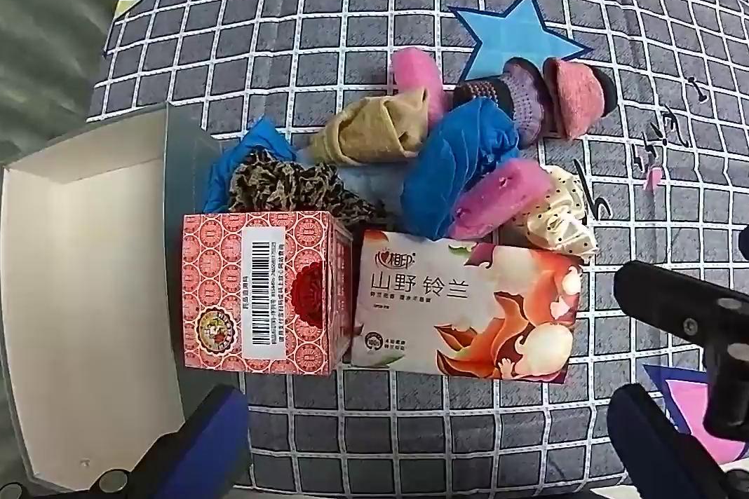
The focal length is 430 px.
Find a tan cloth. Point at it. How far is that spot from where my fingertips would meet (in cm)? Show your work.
Where the fingertips would meet: pixel (426, 377), depth ~ 13.1 cm
Tan cloth: pixel (385, 127), depth ~ 26.3 cm
Forward = object depth - fingertip depth = 26.3 - 13.1 = 13.2 cm
Right of the fingertips ~ -2.6 cm
Down from the fingertips ~ -12.2 cm
Straight-line distance = sqrt(forward**2 + right**2 + down**2) = sqrt(13.2**2 + (-2.6)**2 + (-12.2)**2) = 18.2 cm
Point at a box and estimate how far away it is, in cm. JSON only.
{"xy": [264, 279], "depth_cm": 18.8}
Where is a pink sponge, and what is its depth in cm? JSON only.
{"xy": [517, 184], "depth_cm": 25.8}
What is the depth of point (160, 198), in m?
0.32
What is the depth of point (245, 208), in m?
0.27
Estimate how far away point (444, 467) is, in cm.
32.4
